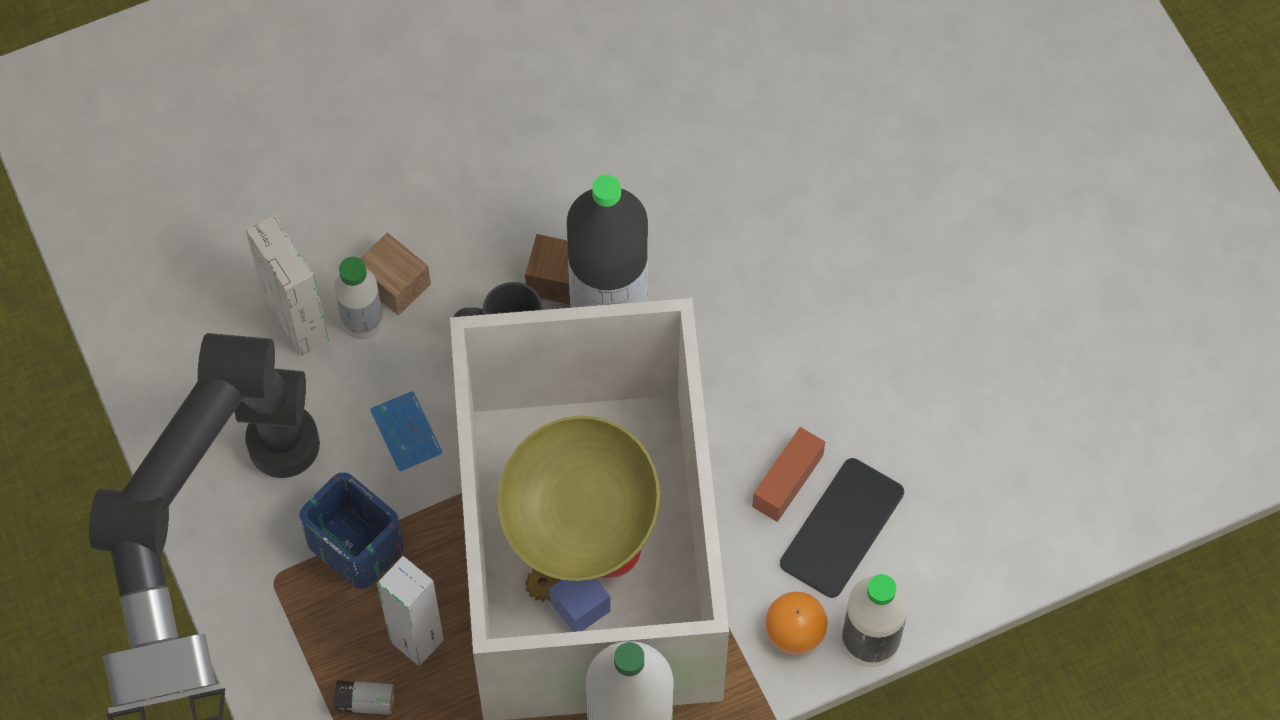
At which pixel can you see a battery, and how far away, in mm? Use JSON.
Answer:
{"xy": [364, 697], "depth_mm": 3069}

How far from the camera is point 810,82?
343.5cm

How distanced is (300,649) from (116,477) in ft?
3.505

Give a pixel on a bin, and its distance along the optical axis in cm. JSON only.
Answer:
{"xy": [352, 530], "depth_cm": 318.3}

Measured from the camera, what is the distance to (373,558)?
122.42 inches

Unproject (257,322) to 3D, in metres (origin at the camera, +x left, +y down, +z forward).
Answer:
(0.441, -0.043, 3.297)

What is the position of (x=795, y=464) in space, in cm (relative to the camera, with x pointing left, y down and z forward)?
(-17.3, 11.6, 317.8)

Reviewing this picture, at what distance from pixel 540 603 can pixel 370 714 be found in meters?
0.222

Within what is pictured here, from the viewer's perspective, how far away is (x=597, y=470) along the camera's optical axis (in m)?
3.037

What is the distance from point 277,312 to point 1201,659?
58.31 inches

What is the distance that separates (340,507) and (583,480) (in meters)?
0.313

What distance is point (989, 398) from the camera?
10.685ft

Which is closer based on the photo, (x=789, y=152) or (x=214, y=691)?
(x=214, y=691)

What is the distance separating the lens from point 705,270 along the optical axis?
10.912 ft

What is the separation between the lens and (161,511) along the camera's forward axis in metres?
2.851

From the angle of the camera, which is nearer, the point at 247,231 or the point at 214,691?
the point at 214,691

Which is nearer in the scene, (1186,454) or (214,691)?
(214,691)

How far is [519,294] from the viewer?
10.556 ft

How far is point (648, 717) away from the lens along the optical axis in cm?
284.7
